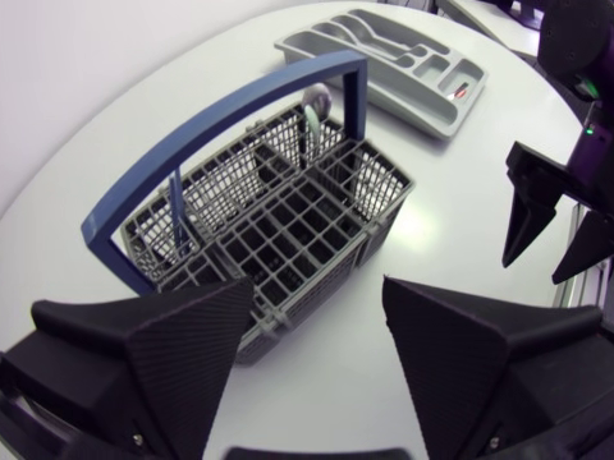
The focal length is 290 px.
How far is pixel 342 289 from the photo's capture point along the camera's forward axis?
31.2 centimetres

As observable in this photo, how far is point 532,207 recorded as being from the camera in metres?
0.162

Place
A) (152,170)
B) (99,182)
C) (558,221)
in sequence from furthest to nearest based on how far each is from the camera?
(99,182), (558,221), (152,170)

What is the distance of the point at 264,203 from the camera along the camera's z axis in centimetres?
22.0

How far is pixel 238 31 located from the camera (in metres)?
0.599

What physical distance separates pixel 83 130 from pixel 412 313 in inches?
26.76

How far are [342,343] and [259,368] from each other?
0.297ft

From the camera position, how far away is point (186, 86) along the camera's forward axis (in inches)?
19.45

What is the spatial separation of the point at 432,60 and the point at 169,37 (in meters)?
0.596

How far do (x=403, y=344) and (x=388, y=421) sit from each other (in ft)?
0.754

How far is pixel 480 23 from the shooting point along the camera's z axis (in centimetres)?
68.7

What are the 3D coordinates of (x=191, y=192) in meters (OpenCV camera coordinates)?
(-0.097, -0.030, 0.229)

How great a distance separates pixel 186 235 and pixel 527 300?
396 mm

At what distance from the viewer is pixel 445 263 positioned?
0.319 metres

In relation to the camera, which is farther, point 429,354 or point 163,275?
point 163,275

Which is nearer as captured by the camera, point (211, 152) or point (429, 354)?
point (429, 354)

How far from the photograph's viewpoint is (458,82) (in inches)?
18.78

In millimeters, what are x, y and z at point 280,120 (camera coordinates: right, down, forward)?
(-26, -105, 265)

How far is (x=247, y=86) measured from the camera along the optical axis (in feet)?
0.464

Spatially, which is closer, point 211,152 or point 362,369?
point 362,369

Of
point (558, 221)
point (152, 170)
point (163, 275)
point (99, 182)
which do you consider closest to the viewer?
point (152, 170)

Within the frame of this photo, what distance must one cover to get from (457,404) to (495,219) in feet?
1.214

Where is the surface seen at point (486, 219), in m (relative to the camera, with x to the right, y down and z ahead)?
(0.246, -0.011, 0.343)
